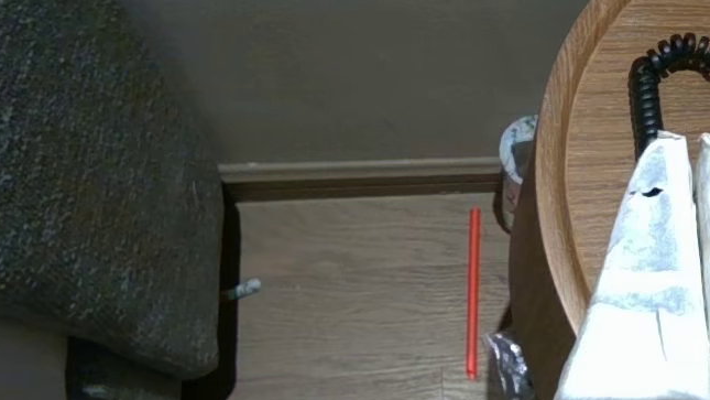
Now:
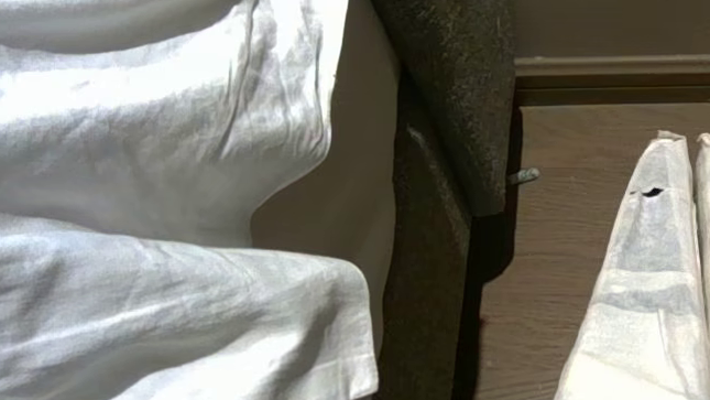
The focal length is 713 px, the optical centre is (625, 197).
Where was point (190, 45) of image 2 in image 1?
out of view
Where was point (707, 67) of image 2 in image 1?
[436, 170]
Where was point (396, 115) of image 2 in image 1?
[69, 389]
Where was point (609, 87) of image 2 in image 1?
[334, 186]
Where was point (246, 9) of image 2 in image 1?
out of view
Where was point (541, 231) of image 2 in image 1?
[265, 352]
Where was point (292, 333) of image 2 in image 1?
out of view
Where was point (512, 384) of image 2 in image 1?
out of view
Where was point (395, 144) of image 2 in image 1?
out of view
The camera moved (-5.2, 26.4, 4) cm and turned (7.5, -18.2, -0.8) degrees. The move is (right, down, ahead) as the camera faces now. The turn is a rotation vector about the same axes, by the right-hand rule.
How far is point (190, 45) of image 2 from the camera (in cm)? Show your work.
Same point in image 1: out of view, so can't triangulate
Estimated depth ≈ 25.7 cm
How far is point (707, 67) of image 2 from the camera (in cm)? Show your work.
Same point in image 1: (436, 170)
Lens distortion: small
Without the rotation = (436, 170) rotated by (-7.5, 18.2, 0.8) degrees = (667, 263)
Parallax in y = 263 − 67 = 196 px
Pixels from centre = 263 − 197 = 66 px
Depth = (focal length × move down − pixels from centre × move ahead) ÷ parallax = (713 × 26.4 − 66 × 4) ÷ 196 = (18823.2 − 264) ÷ 196 = 18559.2 ÷ 196 = 94.7 cm
